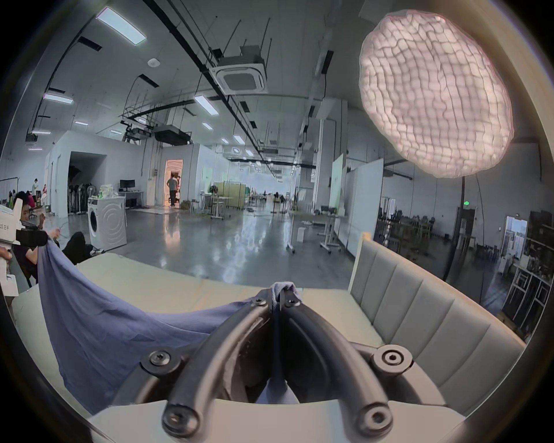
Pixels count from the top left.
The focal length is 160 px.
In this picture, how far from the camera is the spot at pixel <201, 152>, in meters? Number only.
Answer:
6.140
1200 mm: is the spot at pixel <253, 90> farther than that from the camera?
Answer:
Yes.
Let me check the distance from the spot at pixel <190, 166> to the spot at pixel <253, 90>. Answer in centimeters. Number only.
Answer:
467.8
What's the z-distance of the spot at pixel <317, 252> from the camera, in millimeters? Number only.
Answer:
3159
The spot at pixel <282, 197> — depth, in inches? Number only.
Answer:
267.7
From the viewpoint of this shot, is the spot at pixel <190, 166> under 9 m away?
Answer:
Yes.
